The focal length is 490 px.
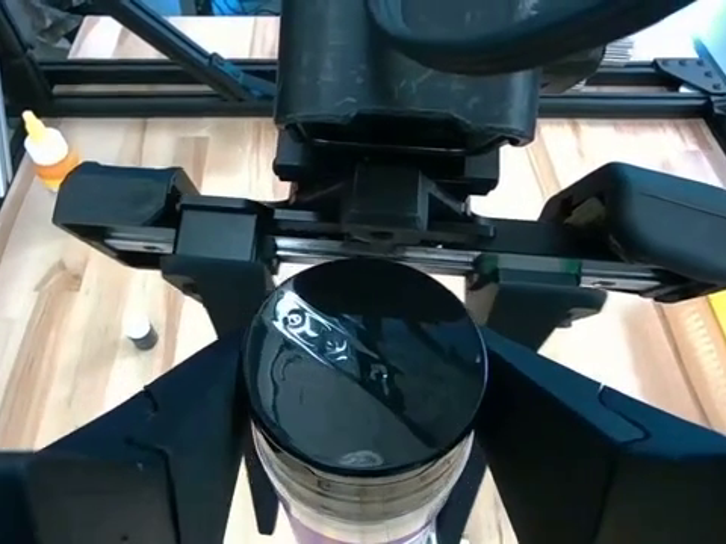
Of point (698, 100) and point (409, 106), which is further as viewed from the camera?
point (698, 100)

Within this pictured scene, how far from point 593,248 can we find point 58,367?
0.378 m

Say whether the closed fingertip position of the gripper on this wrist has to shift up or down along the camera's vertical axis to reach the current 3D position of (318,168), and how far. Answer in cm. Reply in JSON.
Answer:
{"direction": "up", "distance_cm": 4.6}

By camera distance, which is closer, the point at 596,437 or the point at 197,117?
the point at 596,437

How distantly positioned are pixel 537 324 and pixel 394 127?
0.224ft

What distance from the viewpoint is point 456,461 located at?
8.8cm

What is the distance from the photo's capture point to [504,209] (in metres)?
0.476

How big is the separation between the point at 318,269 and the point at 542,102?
1.713 ft

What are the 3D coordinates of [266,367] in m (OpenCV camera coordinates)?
(-0.017, 0.017, 0.085)

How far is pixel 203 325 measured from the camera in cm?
39.1

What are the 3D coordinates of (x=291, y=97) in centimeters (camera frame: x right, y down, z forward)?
(-1.4, -3.5, 9.6)

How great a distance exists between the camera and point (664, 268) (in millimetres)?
133

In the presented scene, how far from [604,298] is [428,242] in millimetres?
48

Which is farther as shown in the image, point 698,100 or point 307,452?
point 698,100

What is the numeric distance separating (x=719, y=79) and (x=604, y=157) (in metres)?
0.168

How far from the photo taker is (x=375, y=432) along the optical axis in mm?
80

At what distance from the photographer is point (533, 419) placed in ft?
0.259

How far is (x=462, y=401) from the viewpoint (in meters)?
0.084

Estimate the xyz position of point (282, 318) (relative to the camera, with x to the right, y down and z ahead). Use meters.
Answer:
(-0.015, 0.009, 0.091)

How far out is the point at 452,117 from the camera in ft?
0.313

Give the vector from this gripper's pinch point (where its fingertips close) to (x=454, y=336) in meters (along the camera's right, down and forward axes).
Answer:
(0.015, -0.006, -0.020)

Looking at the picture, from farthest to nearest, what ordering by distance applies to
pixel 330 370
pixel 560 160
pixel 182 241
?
pixel 560 160 > pixel 182 241 > pixel 330 370

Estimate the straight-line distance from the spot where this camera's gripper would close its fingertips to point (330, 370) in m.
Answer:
0.025

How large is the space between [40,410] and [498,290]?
359mm

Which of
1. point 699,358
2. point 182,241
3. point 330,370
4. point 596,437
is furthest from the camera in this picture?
point 699,358

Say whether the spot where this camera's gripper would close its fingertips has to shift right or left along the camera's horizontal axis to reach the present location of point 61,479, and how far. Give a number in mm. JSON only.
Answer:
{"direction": "left", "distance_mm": 26}

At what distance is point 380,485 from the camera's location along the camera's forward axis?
8.0 cm
